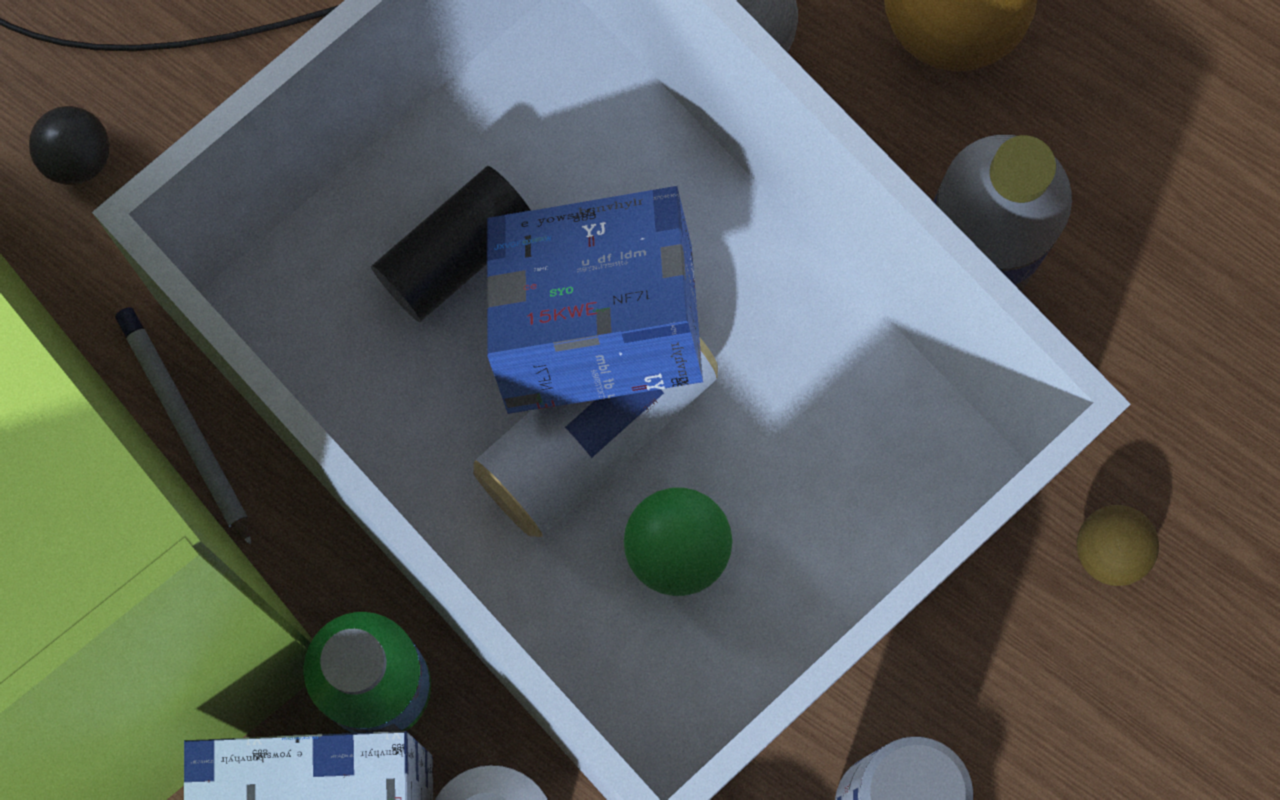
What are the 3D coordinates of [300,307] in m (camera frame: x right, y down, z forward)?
(-0.185, -0.050, 1.294)

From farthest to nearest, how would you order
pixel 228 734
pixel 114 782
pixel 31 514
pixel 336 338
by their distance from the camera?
pixel 336 338
pixel 228 734
pixel 114 782
pixel 31 514

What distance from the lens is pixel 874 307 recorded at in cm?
129.9

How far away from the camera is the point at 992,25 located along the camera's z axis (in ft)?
4.16

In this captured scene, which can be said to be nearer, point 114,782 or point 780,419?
point 114,782

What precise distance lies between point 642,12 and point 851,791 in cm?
41.9

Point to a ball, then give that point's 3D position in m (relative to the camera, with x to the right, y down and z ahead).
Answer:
(69, 145), at (-0.305, -0.136, 1.272)

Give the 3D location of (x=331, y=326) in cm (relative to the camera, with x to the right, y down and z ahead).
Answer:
(-16.8, -4.0, 129.2)

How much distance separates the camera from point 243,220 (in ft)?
4.12

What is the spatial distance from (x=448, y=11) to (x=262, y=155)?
12.5 centimetres

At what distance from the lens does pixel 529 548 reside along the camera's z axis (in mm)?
1268

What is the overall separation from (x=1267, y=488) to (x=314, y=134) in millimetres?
543

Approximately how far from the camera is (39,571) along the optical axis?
853 mm

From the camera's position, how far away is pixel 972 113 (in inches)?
52.23

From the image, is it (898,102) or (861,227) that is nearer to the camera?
(861,227)

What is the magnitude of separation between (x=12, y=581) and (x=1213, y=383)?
2.301 ft

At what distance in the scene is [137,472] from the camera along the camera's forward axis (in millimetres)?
862

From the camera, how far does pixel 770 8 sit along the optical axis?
4.173 feet
